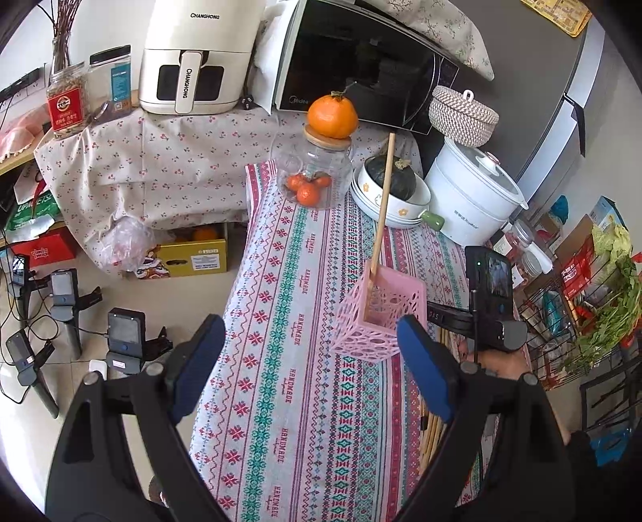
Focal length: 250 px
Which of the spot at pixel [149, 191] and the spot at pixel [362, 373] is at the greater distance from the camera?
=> The spot at pixel [149, 191]
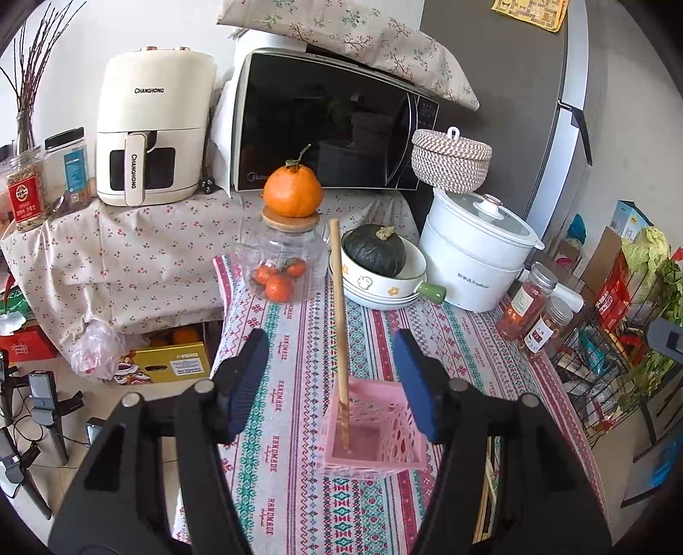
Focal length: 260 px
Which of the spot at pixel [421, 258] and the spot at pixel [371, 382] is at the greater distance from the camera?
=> The spot at pixel [421, 258]
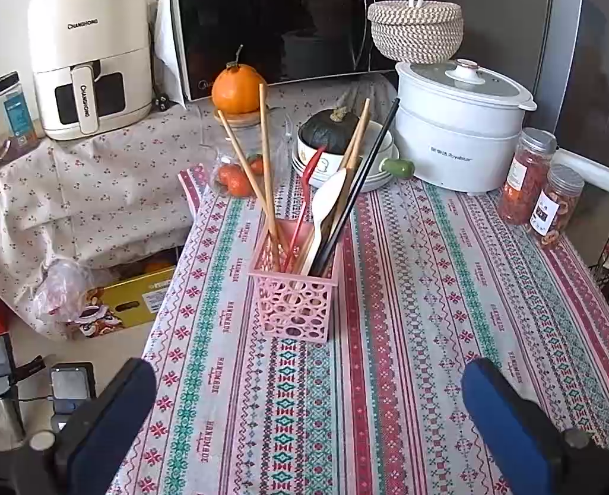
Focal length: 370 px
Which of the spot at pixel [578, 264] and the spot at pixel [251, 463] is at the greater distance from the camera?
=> The spot at pixel [578, 264]
